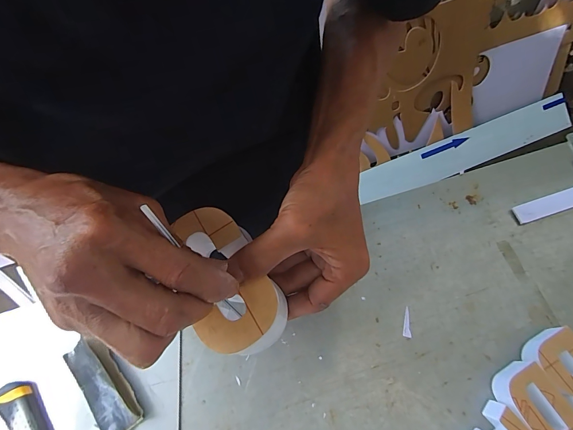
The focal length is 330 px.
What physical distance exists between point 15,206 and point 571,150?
70.5cm

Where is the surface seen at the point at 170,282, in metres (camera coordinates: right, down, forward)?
(-0.060, 0.036, 0.177)

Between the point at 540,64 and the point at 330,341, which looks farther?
the point at 540,64

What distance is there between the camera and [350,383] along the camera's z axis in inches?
16.54

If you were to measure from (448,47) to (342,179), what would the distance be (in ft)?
3.823

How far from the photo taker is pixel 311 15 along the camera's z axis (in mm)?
236

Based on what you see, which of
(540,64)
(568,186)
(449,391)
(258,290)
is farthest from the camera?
(540,64)

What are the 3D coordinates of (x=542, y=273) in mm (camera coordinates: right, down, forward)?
(363, 83, 445)

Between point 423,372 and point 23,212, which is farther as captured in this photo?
point 423,372

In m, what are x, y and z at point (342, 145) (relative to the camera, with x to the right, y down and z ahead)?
(0.042, -0.051, 0.242)

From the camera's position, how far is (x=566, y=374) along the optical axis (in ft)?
1.183

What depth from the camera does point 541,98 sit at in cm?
131.6

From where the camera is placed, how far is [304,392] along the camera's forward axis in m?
0.422

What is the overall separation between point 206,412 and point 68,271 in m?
0.351

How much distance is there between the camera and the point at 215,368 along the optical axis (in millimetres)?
444

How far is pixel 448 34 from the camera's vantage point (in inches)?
42.94

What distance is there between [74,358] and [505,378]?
560 millimetres

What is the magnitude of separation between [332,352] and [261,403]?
111 mm

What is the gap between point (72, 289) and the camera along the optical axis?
15.7 centimetres

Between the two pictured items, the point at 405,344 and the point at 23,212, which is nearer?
the point at 23,212

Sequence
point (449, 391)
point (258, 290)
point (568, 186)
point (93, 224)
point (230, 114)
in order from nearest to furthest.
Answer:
1. point (93, 224)
2. point (258, 290)
3. point (230, 114)
4. point (449, 391)
5. point (568, 186)

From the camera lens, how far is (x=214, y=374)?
0.441 m

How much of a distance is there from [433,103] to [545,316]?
1.068 meters
